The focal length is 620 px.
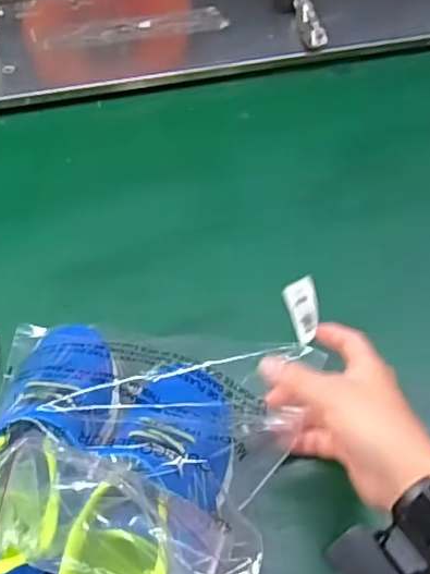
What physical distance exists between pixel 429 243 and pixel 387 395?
245 millimetres

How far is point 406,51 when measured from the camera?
0.85 m

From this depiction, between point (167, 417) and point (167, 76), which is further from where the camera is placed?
point (167, 76)

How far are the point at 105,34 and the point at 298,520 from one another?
0.67 metres

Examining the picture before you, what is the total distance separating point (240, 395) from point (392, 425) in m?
0.11

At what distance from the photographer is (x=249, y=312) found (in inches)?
22.72

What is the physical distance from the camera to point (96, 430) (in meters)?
0.41

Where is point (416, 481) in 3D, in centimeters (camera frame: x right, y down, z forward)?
(11.4, 11.1, 36.2)

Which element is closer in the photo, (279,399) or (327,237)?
(279,399)

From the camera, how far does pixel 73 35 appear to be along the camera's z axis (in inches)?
32.15

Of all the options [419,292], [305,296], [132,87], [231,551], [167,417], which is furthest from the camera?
[132,87]

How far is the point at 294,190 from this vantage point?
65.9 cm

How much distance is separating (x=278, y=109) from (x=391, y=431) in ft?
1.65

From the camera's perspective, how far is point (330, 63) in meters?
0.84

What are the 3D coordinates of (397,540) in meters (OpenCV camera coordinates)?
(0.106, 0.148, 0.367)

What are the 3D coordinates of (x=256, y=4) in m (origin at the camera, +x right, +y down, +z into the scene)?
(0.061, -0.431, 0.987)

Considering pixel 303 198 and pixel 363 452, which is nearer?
pixel 363 452

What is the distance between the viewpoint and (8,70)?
787 millimetres

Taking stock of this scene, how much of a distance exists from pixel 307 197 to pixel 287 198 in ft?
0.06

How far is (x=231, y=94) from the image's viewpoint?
802 mm

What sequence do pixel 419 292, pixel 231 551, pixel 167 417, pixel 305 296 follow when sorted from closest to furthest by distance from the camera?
pixel 231 551 < pixel 167 417 < pixel 305 296 < pixel 419 292

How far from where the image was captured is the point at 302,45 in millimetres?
844

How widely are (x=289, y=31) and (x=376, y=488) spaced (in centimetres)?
67.5
